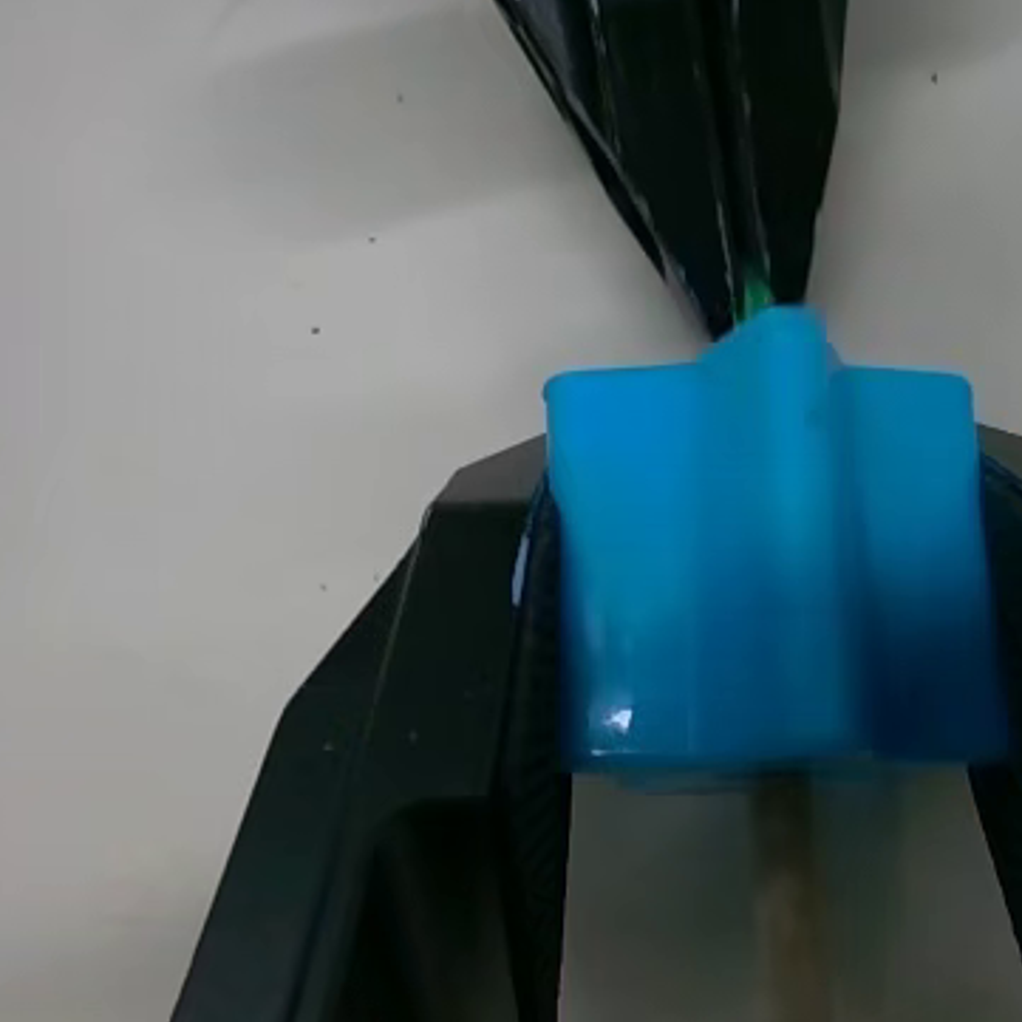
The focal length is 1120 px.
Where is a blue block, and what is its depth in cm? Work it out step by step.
Pixel: (765, 601)
Endpoints: (757, 314), (790, 765)
Apparent size = sqrt((790 - 757)^2 + (765 - 314)^2) = 452 px
Real size ≈ 3.0 cm
Distance = focal length * real size / apparent size = 1120 * 3.0 / 452 = 7.4 cm
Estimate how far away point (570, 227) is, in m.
0.12
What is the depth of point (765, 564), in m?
0.07
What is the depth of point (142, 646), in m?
0.10
